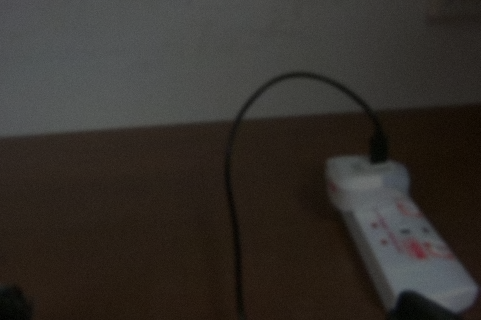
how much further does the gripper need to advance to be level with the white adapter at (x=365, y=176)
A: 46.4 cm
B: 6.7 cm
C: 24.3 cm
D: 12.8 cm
C
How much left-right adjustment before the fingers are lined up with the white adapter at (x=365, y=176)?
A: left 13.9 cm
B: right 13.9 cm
B
